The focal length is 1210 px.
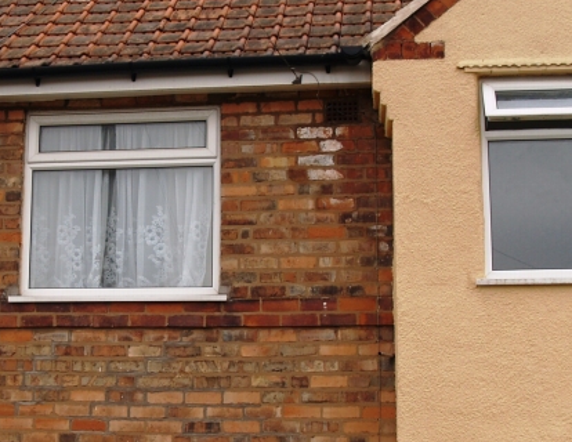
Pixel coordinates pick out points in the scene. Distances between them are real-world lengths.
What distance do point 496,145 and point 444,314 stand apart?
3.73 ft

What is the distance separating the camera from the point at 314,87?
824 cm

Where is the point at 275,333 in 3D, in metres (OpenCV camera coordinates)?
(-0.07, 0.73, 7.89)

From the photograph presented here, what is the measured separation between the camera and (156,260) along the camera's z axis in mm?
8253

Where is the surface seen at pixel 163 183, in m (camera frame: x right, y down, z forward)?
(-0.85, -0.27, 8.39)

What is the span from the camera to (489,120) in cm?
761

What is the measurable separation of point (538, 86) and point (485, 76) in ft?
1.04

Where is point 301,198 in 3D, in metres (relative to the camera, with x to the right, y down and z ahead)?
(0.10, -0.15, 8.15)

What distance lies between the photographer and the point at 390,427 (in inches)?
304

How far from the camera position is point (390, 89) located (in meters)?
7.72

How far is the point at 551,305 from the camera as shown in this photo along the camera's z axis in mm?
7336

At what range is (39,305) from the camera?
8.03 meters

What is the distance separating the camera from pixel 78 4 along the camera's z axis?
30.9ft

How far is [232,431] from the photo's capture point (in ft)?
25.5

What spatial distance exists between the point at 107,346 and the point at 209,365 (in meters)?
0.70

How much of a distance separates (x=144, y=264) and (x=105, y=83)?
4.16ft

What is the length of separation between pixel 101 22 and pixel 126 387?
2.79m

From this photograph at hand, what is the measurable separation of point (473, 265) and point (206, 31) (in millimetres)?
2587
